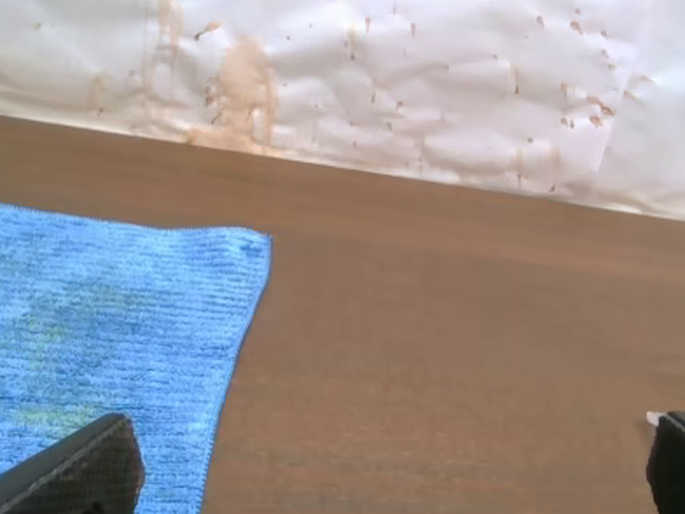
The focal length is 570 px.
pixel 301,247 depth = 47.4 centimetres.
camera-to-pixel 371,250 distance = 48.3 centimetres.
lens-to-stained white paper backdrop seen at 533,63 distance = 56.2 centimetres.
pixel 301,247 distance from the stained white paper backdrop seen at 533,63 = 31.1 centimetres.
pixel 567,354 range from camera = 39.9 centimetres.
